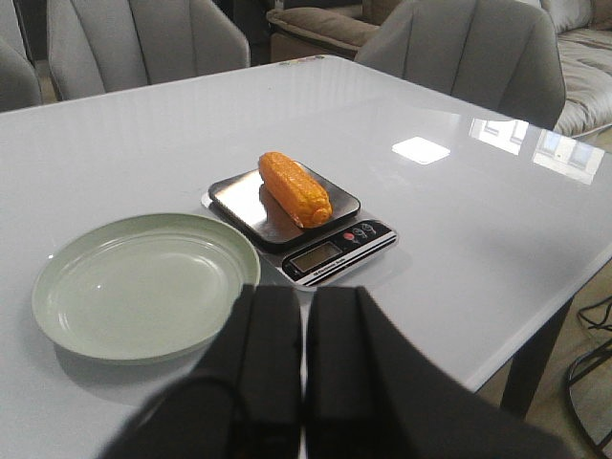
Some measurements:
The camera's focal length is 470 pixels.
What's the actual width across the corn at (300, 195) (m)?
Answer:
0.045m
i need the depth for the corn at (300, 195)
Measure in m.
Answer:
0.479m
